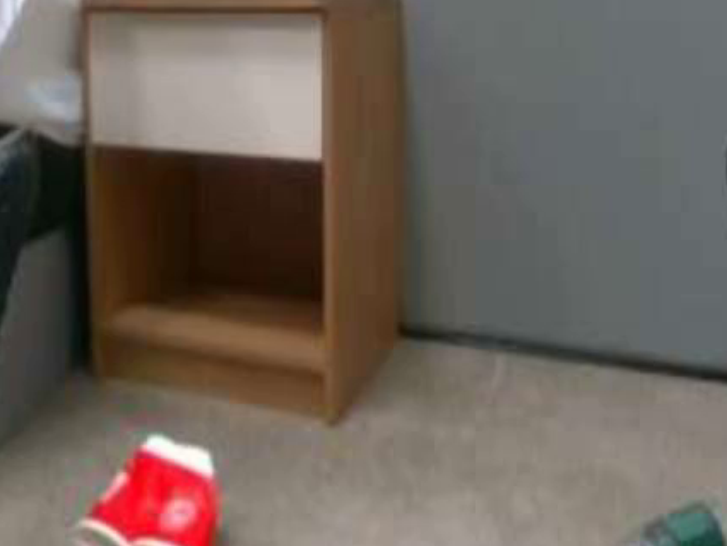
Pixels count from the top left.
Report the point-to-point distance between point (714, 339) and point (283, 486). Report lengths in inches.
~26.0in
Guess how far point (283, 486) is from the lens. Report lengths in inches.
~37.2in
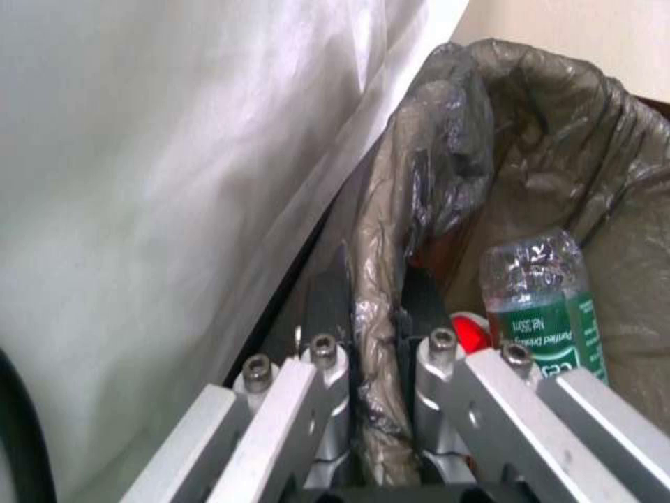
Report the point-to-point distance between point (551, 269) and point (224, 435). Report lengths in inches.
~7.0in
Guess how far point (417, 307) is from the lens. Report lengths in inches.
~4.5in
